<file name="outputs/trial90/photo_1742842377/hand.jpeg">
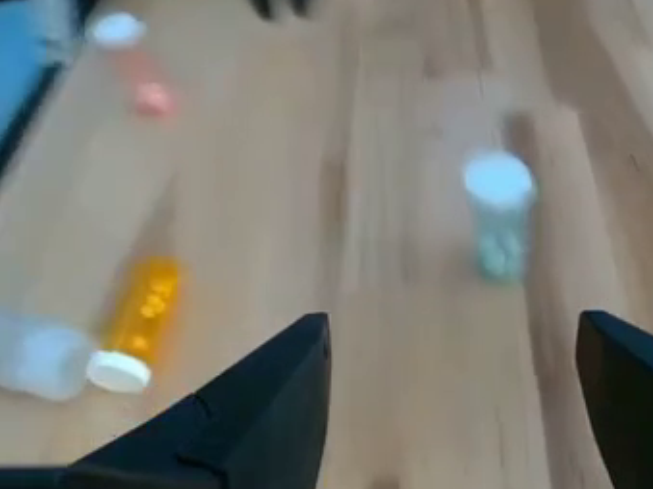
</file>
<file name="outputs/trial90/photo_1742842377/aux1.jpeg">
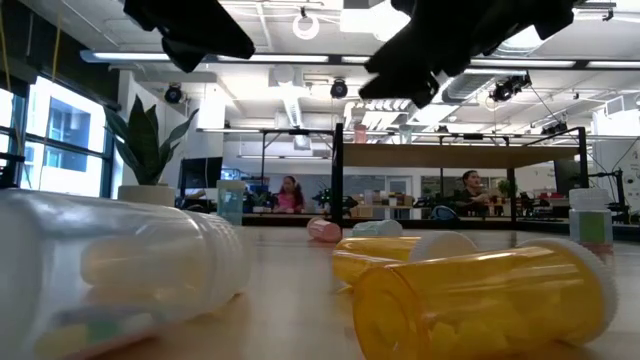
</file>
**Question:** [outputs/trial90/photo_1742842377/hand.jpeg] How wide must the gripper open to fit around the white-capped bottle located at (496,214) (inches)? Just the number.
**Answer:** 0.9

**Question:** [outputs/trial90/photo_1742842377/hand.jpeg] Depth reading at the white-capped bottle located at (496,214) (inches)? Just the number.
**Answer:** 10.2

